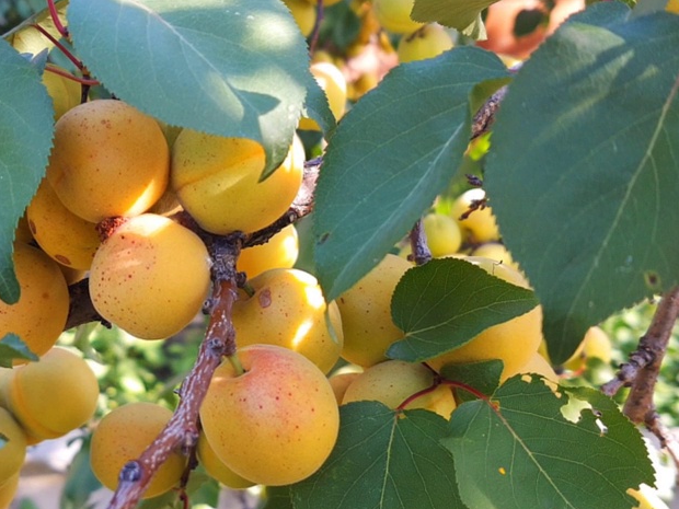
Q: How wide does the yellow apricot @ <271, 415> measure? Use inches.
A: Approximately 1.6 in.
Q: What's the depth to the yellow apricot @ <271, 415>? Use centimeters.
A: About 32.7 cm.
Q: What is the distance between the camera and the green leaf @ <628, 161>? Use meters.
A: The camera is 0.256 m from the green leaf @ <628, 161>.
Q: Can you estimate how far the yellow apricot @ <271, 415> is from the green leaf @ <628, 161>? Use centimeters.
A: Around 13.1 cm.
